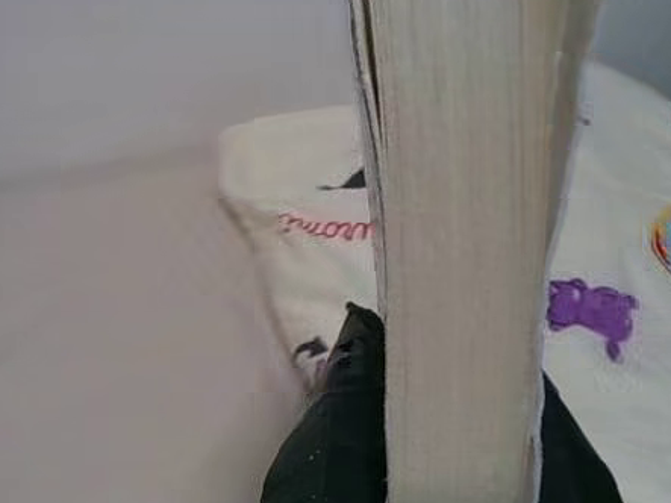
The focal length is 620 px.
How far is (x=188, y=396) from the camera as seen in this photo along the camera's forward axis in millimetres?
580

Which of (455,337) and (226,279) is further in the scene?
(226,279)

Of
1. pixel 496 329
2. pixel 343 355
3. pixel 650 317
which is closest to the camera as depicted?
pixel 496 329

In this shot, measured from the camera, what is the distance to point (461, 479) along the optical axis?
0.06m

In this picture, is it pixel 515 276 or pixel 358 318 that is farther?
pixel 358 318

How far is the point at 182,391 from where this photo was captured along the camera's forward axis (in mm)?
584

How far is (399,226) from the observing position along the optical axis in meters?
0.06

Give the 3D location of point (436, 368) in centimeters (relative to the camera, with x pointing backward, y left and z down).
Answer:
(-6.3, -1.0, 1.2)

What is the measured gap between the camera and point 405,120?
2.50 inches

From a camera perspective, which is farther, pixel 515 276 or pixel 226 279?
pixel 226 279

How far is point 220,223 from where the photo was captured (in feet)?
2.58

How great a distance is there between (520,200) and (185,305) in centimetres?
64.2

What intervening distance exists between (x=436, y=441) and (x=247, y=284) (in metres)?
0.64

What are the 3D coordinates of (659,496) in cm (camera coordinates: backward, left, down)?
(-44.0, -23.5, 17.8)

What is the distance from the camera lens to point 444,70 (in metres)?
0.06

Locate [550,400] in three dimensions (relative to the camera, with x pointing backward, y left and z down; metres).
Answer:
(-0.077, -0.027, 0.019)

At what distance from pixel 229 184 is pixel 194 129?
0.496 ft

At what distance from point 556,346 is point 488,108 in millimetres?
538

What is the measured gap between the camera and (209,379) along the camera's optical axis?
0.59m

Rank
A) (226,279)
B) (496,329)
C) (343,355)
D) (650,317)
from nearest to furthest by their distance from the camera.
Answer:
1. (496,329)
2. (343,355)
3. (650,317)
4. (226,279)

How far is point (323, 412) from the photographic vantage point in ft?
0.25
